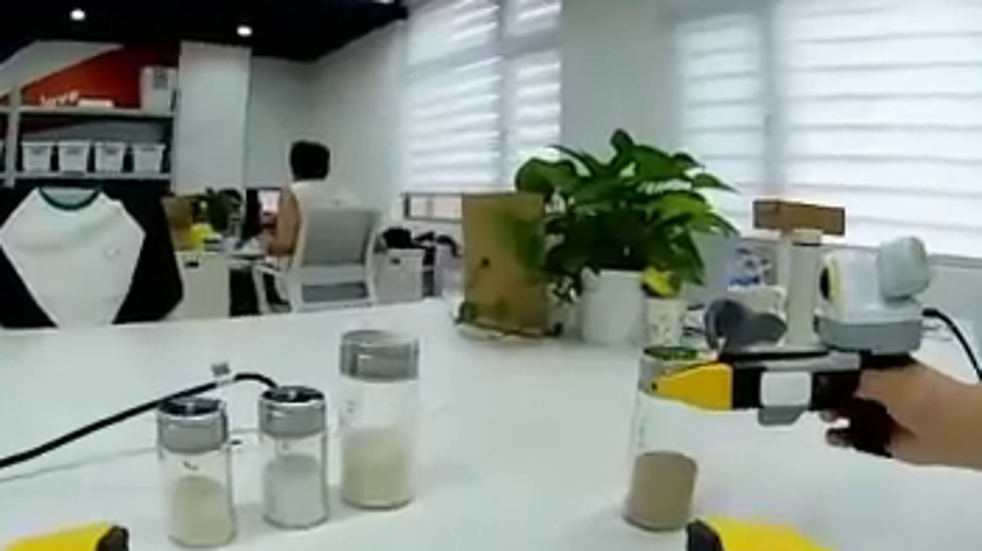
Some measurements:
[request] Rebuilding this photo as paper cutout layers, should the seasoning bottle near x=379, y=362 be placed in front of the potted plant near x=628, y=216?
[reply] yes
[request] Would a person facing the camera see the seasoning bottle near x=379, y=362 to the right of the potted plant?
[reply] yes
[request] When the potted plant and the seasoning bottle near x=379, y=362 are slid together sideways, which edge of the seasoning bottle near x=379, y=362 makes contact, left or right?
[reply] right
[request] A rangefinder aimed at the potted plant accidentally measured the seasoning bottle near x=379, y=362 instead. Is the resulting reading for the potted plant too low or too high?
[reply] too low
